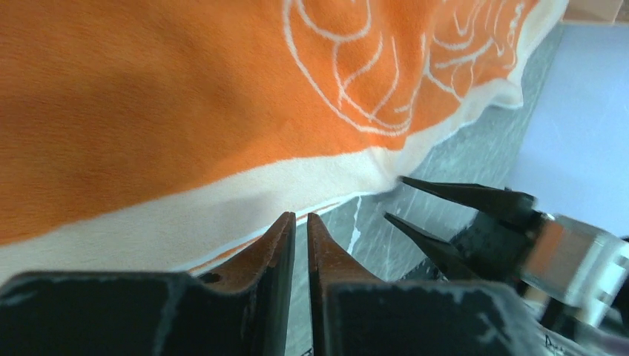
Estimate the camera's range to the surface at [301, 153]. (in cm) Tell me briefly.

The surface at [301, 153] is at a depth of 21.2 cm.

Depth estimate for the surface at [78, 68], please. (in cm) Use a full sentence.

From the lens, the surface at [78, 68] is about 11.4 cm away.

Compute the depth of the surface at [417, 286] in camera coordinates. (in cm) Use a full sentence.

Measured from the camera, the surface at [417, 286] is 3.4 cm away.

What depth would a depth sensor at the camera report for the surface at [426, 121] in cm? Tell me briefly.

The camera depth at the surface at [426, 121] is 31.3 cm.

